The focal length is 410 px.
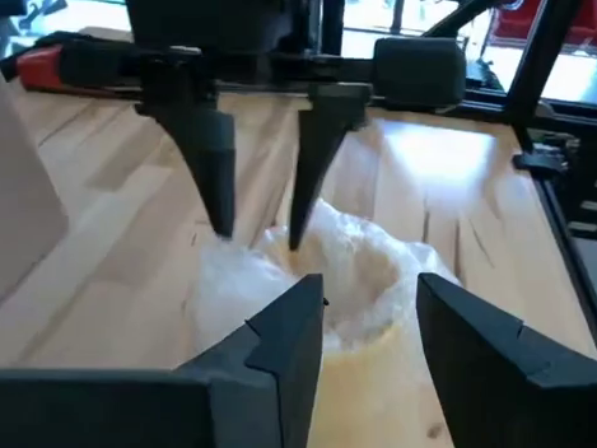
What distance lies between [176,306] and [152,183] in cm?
17.7

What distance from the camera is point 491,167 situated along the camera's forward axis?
501mm

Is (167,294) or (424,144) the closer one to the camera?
(167,294)

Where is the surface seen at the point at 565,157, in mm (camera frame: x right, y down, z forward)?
(397, -99, 581)

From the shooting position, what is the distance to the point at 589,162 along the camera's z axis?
574 millimetres

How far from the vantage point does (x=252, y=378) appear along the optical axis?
0.189 feet

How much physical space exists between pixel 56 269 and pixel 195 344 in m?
0.148

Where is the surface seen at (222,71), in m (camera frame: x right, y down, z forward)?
(-0.037, -0.074, 0.204)

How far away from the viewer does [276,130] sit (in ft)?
1.828

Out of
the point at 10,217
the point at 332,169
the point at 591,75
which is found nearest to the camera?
the point at 10,217

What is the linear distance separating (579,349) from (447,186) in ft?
0.729

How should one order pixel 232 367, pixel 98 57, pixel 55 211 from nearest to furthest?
pixel 232 367 < pixel 98 57 < pixel 55 211

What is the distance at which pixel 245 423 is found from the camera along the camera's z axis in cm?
4.8

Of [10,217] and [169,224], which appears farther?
[169,224]

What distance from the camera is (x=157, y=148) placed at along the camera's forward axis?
0.513 m

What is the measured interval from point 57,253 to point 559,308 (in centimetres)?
43.5

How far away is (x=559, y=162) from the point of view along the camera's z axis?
1.649 feet

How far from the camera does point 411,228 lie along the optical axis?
40.9cm

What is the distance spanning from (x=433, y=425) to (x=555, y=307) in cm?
16.2

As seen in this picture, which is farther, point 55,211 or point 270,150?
point 270,150

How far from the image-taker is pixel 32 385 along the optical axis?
0.038m

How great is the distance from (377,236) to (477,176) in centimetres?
30.7

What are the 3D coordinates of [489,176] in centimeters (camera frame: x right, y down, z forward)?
(23.3, -5.8, 48.6)
